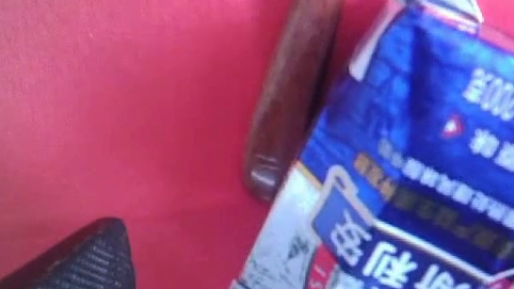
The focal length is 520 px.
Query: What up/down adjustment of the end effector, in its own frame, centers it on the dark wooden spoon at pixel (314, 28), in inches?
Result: up by 1.9in
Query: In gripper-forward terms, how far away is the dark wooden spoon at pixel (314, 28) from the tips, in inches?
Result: 0.6in
